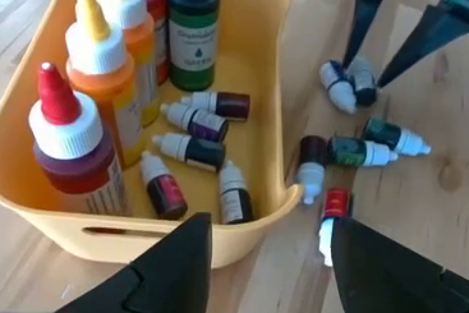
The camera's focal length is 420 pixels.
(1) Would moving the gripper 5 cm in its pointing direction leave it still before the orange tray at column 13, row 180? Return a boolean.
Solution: true
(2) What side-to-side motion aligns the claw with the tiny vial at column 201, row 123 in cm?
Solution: left 3.8
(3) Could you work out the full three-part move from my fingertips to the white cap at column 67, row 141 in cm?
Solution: left 8.1, up 0.7 and forward 6.4
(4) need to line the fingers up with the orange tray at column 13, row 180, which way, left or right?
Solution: left
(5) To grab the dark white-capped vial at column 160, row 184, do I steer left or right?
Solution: left
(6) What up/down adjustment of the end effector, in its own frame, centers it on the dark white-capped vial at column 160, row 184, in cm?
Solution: down 4.2
